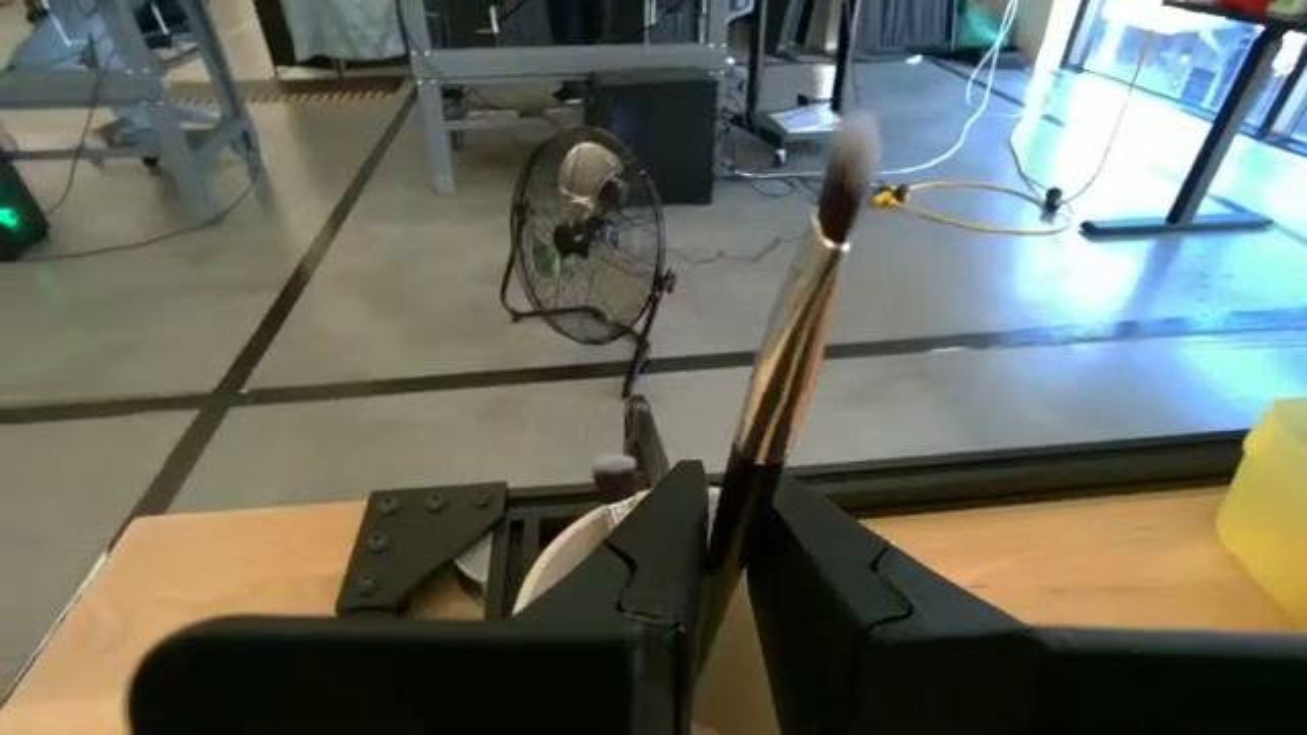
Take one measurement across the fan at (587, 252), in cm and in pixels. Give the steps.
Physical span ~ 52.4 cm
Endpoints: (559, 332), (626, 148)
Apparent span = sqrt((626 - 559)**2 + (332 - 148)**2) = 196 px
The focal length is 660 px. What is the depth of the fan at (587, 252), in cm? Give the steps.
Distance = focal length * physical span / apparent span = 660 * 52.4 / 196 = 176.4 cm
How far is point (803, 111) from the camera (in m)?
3.20
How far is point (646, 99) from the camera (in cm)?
242.4
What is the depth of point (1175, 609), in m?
0.27
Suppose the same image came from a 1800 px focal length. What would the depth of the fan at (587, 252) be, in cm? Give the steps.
Distance = focal length * physical span / apparent span = 1800 * 52.4 / 196 = 481.2 cm
